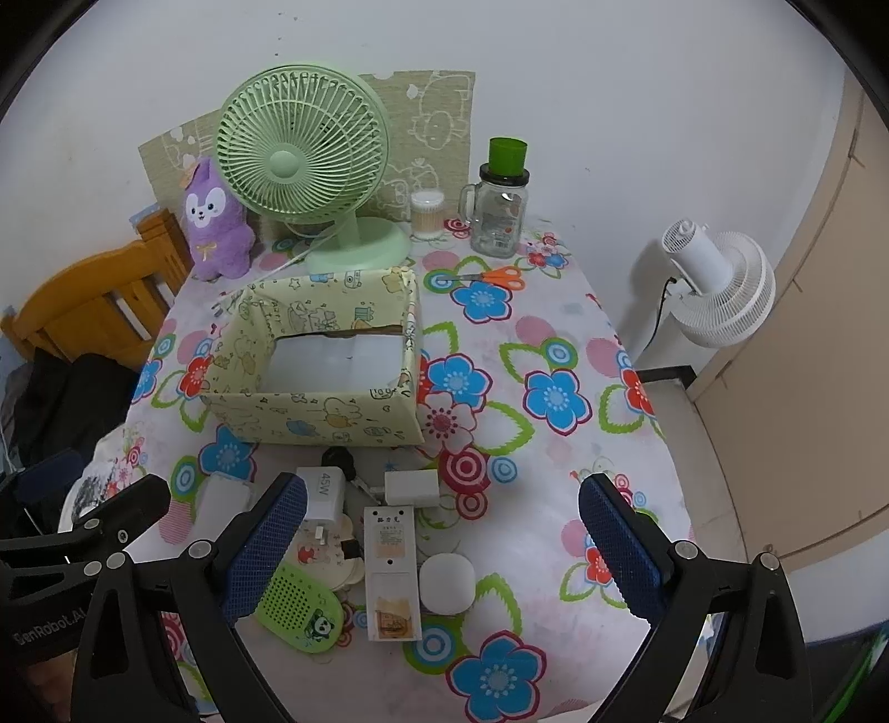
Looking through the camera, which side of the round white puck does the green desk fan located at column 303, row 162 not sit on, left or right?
right
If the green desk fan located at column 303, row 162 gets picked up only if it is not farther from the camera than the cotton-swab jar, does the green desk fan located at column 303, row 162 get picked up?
yes
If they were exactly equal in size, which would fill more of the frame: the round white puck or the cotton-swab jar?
the round white puck
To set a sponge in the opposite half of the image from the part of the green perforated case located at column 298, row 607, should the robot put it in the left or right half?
right
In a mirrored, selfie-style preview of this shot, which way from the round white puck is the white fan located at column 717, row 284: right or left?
left
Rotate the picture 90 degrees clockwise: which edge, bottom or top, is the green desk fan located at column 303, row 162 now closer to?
top
